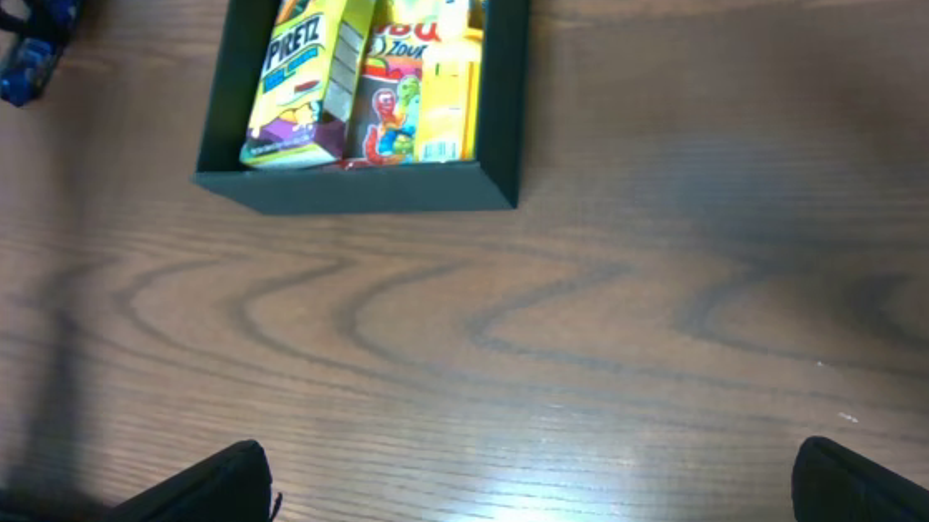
<question>In which lateral direction, left or right, does the box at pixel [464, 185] sit relative to the gripper?</question>
<answer>left</answer>
<question>Say the depth of the box. (Unit: millimetres) Digits only.</question>
<answer>338</answer>
